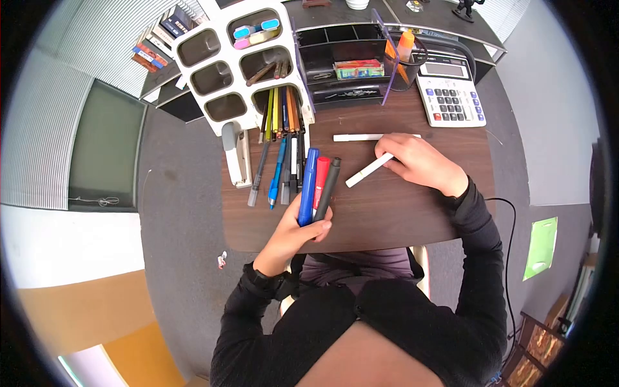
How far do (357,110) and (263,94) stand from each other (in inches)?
6.98

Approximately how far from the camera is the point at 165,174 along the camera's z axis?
55.47 inches

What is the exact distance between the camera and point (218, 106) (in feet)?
1.258

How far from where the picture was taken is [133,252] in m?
1.491

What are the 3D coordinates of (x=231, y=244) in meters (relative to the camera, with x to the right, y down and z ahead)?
(-0.151, 0.120, 0.394)

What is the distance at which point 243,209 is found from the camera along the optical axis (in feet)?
1.248

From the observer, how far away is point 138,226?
148.9 centimetres

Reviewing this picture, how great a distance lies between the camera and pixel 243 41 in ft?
0.703

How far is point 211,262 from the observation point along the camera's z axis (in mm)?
1244

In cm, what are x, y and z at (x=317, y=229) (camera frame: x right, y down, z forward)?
(2.1, 5.7, 26.7)

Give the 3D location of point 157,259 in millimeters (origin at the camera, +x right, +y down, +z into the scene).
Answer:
(-1375, 673, 1420)

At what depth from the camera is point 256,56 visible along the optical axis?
313 mm

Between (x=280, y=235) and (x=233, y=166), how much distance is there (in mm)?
157

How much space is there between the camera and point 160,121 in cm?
151.0

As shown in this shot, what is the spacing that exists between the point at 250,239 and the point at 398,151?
0.313 meters

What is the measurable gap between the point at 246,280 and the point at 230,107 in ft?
1.156

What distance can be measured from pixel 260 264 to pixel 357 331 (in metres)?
0.194

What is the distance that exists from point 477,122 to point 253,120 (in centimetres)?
47.3
